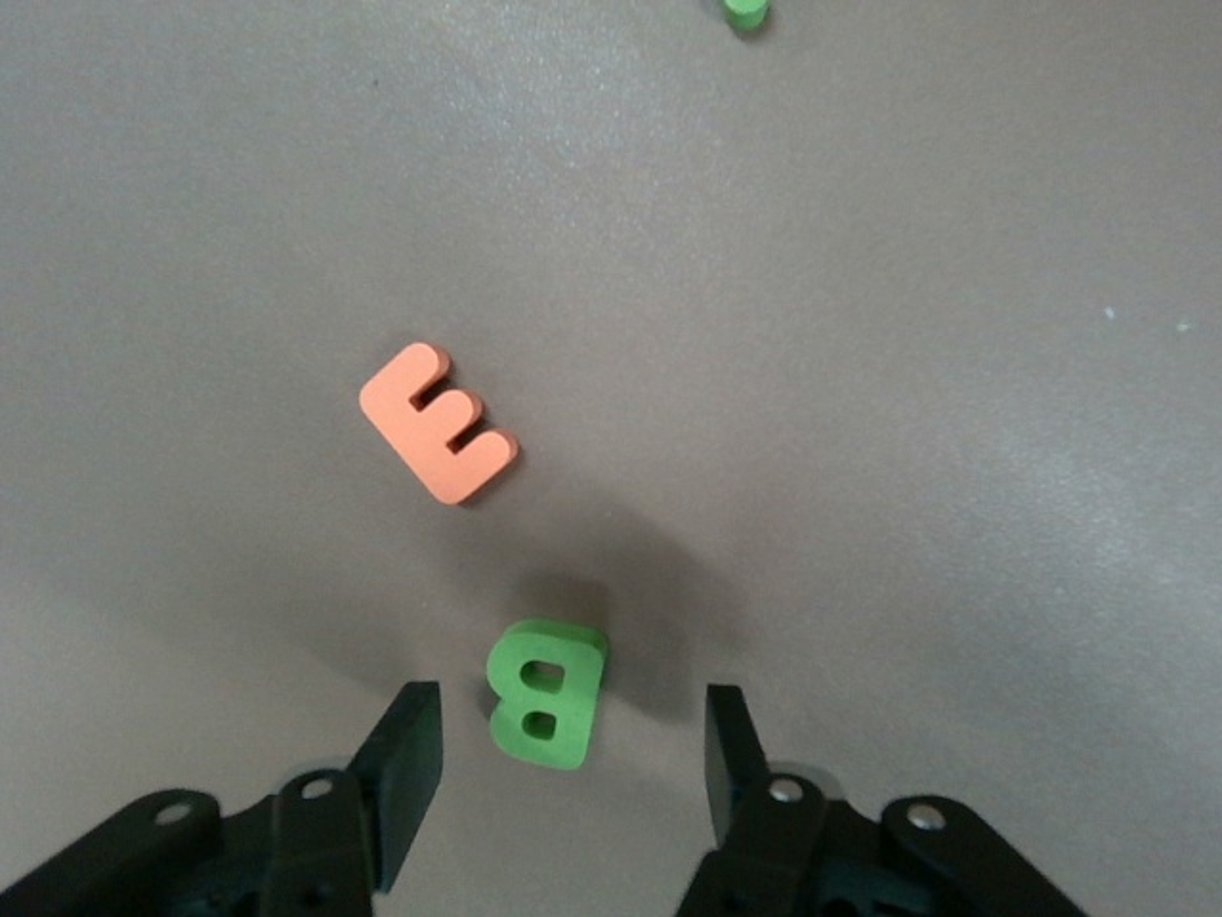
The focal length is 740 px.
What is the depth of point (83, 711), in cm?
18.4
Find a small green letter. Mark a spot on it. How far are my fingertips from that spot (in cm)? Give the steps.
Where the fingertips would meet: pixel (570, 746), depth ≈ 16.4 cm
Small green letter: pixel (545, 663), depth ≈ 16.7 cm
Ahead = object depth − fingertip depth = 16.7 − 16.4 = 0.3 cm
Right of the fingertips ≈ -0.6 cm
Down from the fingertips ≈ -1.8 cm
Straight-line distance = √(ahead² + right² + down²) = √(0.3² + (-0.6)² + (-1.8)²) = 1.9 cm
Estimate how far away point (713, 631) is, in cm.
16.5
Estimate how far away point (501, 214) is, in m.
0.152
